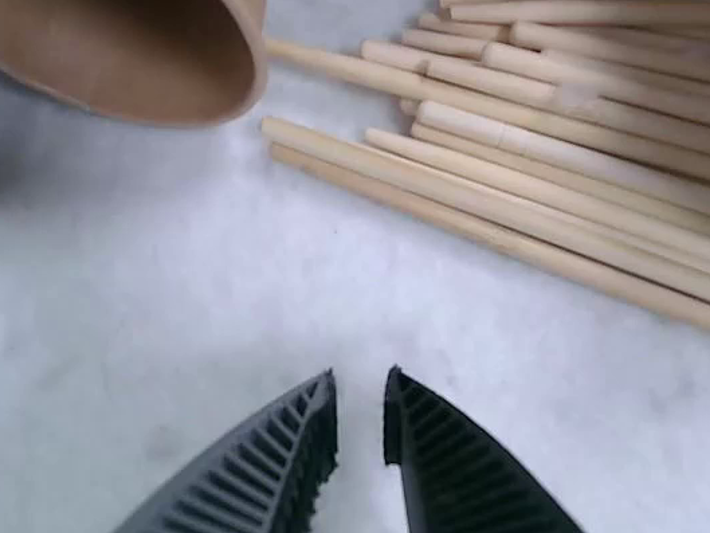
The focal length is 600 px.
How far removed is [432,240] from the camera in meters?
0.15

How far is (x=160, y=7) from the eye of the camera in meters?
0.16

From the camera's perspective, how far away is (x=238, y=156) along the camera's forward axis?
15.7 centimetres

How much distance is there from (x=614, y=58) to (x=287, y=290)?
0.09 m

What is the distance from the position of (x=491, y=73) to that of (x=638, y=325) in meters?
0.07

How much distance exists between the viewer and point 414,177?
0.14m

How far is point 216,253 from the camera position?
0.15 metres

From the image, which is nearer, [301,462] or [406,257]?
[301,462]

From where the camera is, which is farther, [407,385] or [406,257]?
[406,257]

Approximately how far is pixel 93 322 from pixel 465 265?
0.306 feet

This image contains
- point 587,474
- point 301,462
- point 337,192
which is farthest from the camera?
point 337,192

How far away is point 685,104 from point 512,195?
1.68 inches

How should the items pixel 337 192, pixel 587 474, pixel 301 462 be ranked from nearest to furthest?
pixel 301 462
pixel 587 474
pixel 337 192

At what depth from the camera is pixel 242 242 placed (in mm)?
153

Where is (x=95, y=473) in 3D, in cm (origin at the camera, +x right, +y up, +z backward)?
(-6.2, -4.9, -14.6)

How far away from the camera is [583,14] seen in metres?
0.14

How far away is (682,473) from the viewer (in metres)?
0.13

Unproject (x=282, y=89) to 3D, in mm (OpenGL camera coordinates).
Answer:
(-19, 46, -159)

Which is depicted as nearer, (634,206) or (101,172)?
(634,206)

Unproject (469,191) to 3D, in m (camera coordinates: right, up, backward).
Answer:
(0.027, 0.018, -0.142)

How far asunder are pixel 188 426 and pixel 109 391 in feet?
0.07

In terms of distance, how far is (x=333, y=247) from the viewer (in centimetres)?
15.0
